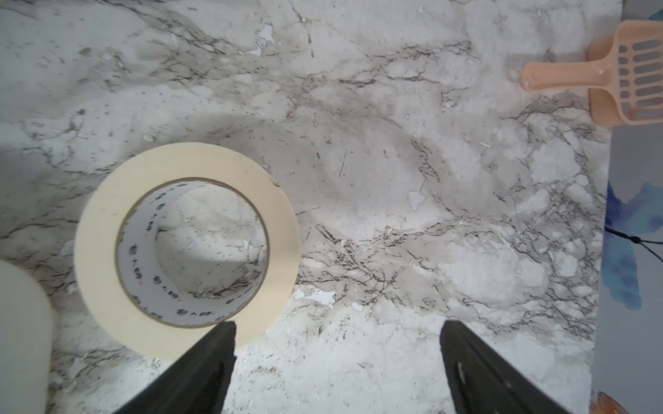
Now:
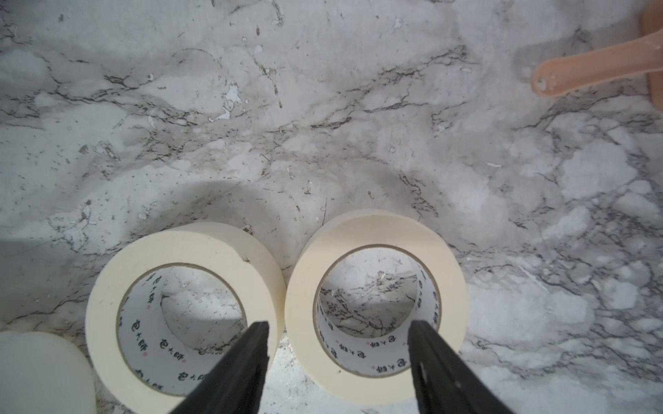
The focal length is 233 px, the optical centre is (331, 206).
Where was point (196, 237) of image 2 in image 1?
[227, 153]
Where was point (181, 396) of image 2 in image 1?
[185, 328]
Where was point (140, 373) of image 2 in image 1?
[137, 299]
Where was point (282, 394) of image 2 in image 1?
[280, 346]
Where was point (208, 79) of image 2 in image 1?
[243, 12]
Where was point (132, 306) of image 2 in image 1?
[135, 225]
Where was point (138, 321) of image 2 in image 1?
[135, 246]
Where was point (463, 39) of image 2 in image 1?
[469, 36]
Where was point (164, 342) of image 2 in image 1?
[157, 278]
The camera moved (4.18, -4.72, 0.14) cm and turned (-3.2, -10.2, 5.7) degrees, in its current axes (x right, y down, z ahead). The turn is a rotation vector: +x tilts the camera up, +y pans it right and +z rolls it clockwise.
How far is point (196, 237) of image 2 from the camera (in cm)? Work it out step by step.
Same point in image 1: (227, 153)
Lens distortion: small
With the camera's turn undone = (227, 153) rotated by (3.2, 10.2, -5.7) degrees = (267, 151)
Disparity in y = 151 - 237 = -86 px
Pixels from centre = 151 - 206 = -55 px
Depth = (focal length * move down - pixels from centre * move ahead) / disparity = (233 * (-4.72) - (-55) * 0.14) / (-86) = (-1099.76 - (-7.7)) / (-86) = -1092.06 / (-86) = 12.7 cm
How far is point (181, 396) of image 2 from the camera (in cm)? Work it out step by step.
Same point in image 1: (185, 328)
Lens distortion: small, but non-square pixels can throw off triangulation
Estimated depth: about 14.3 cm
